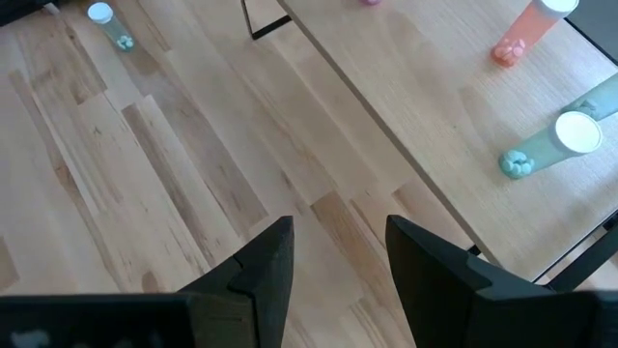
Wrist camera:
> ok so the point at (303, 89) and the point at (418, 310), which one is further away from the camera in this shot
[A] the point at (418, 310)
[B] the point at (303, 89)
[B] the point at (303, 89)
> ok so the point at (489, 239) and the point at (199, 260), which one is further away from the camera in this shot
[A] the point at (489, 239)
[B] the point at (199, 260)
[B] the point at (199, 260)
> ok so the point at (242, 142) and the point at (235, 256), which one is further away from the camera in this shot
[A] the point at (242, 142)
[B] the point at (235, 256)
[A] the point at (242, 142)
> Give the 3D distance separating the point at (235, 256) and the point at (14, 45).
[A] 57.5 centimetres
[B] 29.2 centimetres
[A] 57.5 centimetres
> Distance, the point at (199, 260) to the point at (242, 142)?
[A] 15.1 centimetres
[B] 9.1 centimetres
[A] 15.1 centimetres
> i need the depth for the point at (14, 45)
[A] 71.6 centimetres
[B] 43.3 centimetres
[B] 43.3 centimetres
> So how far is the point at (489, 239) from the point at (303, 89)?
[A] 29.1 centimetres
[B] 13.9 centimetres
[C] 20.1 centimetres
[A] 29.1 centimetres
